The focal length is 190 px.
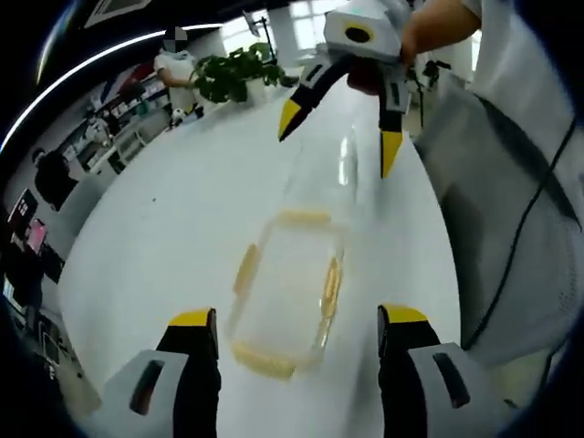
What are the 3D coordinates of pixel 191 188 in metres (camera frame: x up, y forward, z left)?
(0.069, 0.376, 0.231)

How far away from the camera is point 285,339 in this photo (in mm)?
174

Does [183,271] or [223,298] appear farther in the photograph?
[183,271]

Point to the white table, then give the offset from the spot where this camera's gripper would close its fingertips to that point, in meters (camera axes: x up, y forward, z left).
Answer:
(154,236), offset (0.017, 0.180, 0.276)

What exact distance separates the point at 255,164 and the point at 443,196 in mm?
378

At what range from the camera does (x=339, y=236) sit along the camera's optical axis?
0.243m

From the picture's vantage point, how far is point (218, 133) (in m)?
0.553

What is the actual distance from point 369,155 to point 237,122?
46.5 cm

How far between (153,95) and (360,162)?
18.451ft

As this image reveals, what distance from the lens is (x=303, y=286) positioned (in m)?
0.210

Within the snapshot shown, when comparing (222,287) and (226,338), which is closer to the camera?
(226,338)

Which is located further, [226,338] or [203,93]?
[203,93]

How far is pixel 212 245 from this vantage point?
26.9 centimetres

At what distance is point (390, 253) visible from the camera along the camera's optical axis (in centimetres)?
21.5

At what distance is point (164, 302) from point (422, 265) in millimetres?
352

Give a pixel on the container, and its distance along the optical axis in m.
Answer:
[290,287], 0.211 m

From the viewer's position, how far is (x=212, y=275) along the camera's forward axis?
23.6cm

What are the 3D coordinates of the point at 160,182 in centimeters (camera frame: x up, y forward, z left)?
(10.3, 43.6, 38.1)

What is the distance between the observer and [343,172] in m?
0.320
